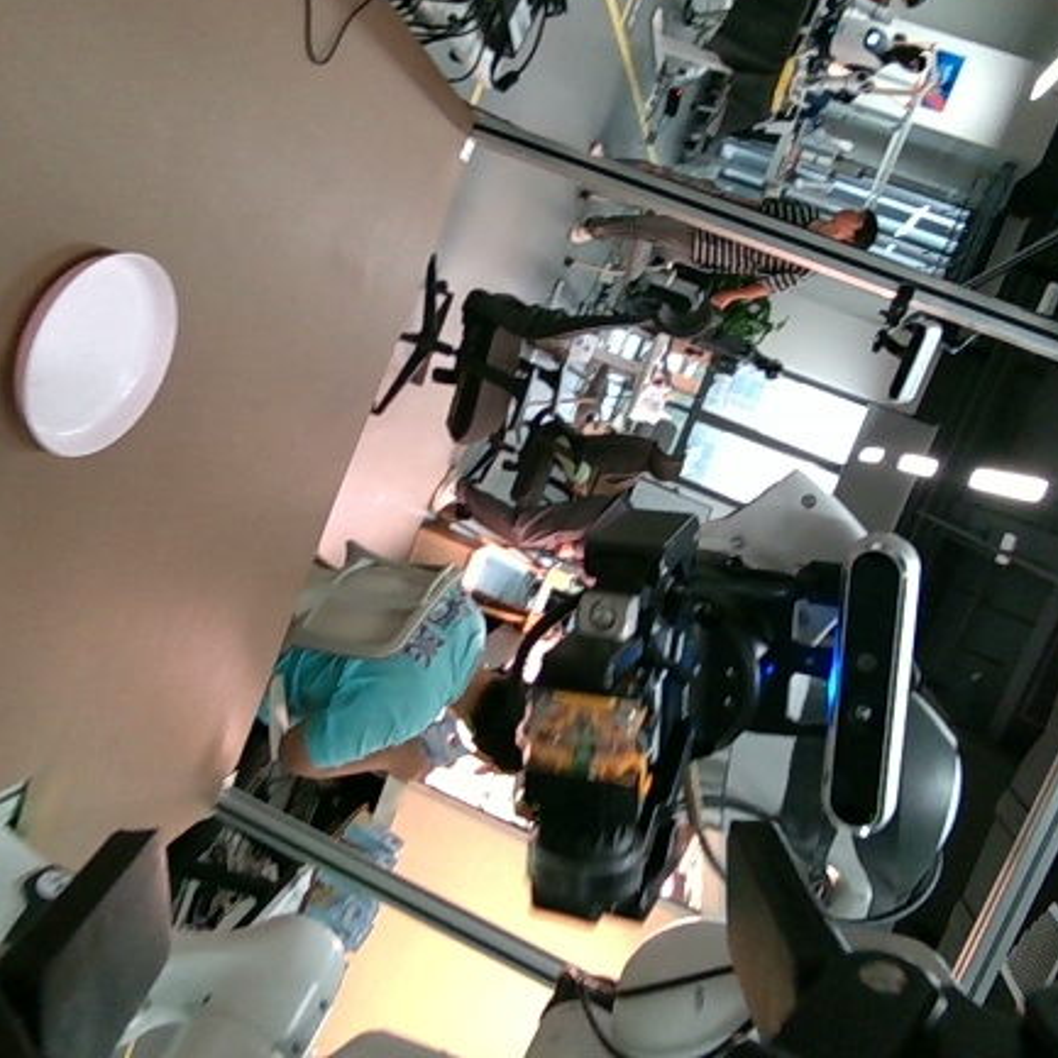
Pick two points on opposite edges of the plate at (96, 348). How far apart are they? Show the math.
Actual size ≈ 18.4 cm
Edges: (61, 452), (128, 253)
Apparent size = √((128 - 61)² + (452 - 253)²) = 210 px
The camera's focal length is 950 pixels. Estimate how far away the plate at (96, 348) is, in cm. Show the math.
Depth = focal length × actual size / apparent size = 950 × 18.4 / 210 = 83.2 cm
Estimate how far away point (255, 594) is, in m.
1.417
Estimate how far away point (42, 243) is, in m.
0.729
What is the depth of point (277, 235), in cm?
105.9
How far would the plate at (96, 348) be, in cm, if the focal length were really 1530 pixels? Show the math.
Depth = focal length × actual size / apparent size = 1530 × 18.4 / 210 = 134.1 cm
